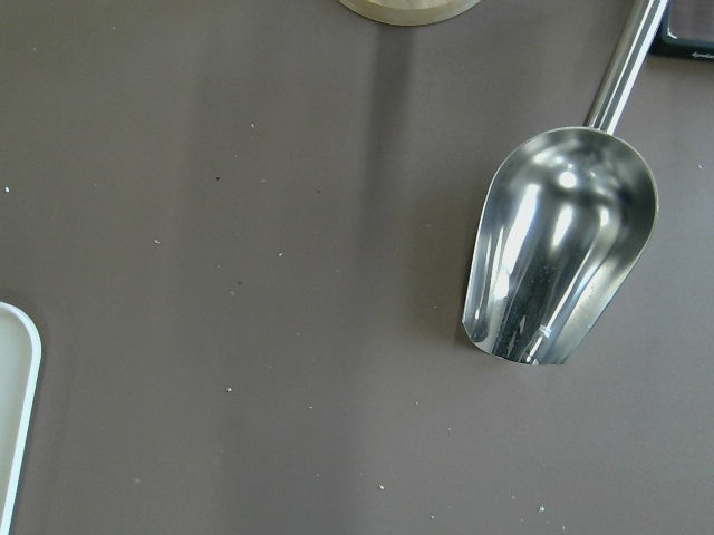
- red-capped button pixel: red-capped button not visible
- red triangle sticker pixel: no red triangle sticker visible
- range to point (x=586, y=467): 12.9 inches
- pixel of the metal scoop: (x=558, y=256)
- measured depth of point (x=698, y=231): 13.2 inches
